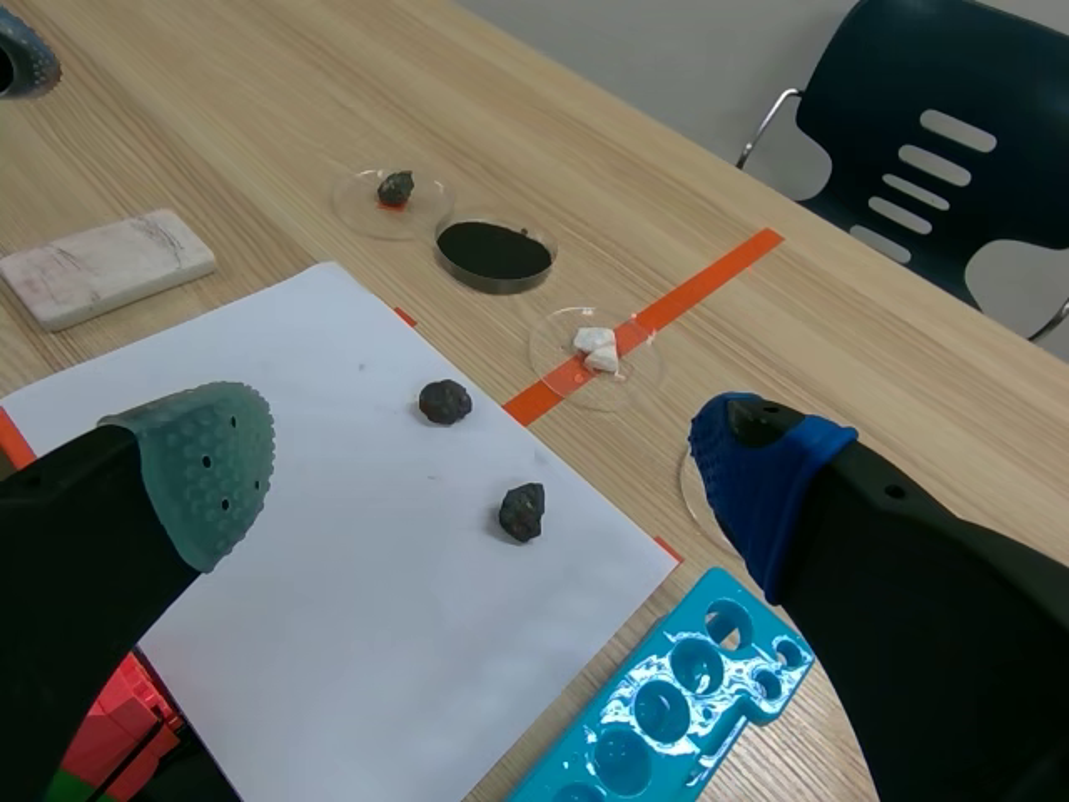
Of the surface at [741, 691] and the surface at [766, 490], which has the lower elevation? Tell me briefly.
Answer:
The surface at [741, 691] is lower.
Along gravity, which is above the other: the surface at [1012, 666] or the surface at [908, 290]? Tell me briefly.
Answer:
It's the surface at [1012, 666].
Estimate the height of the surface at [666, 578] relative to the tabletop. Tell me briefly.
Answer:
It's 0.0 centimeters up.
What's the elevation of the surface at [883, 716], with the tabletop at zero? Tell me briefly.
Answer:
It's 22.3 centimeters up.
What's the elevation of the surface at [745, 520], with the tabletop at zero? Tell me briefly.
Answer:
It's 21.4 centimeters up.
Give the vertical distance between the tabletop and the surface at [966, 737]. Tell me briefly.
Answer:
Its height is 23.5 centimeters.
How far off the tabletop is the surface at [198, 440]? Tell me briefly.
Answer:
It's 21.3 centimeters up.
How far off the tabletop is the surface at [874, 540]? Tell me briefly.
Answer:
Its height is 23.6 centimeters.
